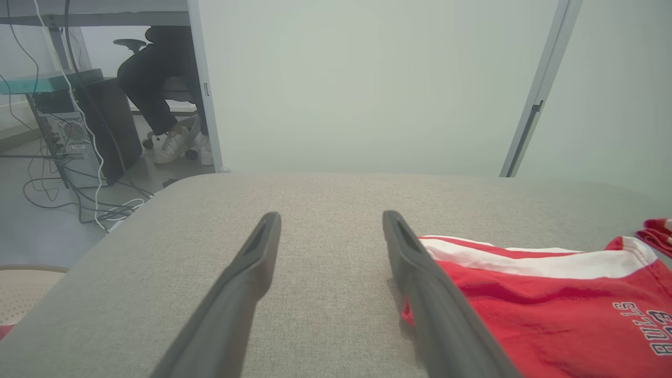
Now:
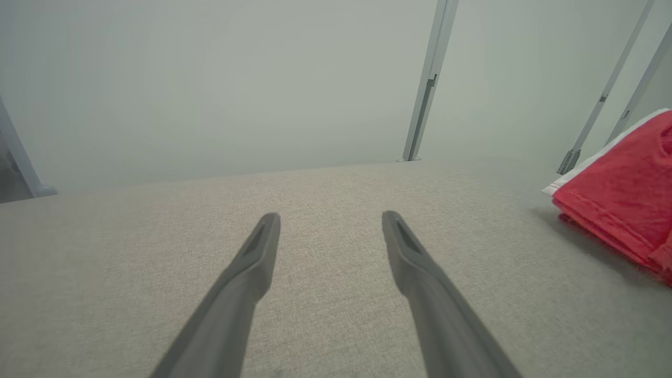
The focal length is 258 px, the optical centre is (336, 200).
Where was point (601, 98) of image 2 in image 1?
out of view
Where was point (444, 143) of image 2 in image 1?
[547, 166]
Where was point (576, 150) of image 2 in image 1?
out of view
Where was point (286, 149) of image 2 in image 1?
[392, 159]
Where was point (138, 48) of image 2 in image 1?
[302, 81]
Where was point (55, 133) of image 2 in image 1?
[241, 134]
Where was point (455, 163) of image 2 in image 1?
[549, 182]
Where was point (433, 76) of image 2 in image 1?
[539, 102]
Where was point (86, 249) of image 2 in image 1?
[292, 199]
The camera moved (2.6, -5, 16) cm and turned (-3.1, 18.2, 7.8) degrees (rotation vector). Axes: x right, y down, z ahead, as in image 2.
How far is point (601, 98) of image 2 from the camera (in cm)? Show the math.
In image 1: out of view, so can't triangulate
Depth by eye ≈ 111.4 cm
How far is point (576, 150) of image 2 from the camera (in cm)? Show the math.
In image 1: out of view, so can't triangulate
Depth by eye ≈ 122.4 cm
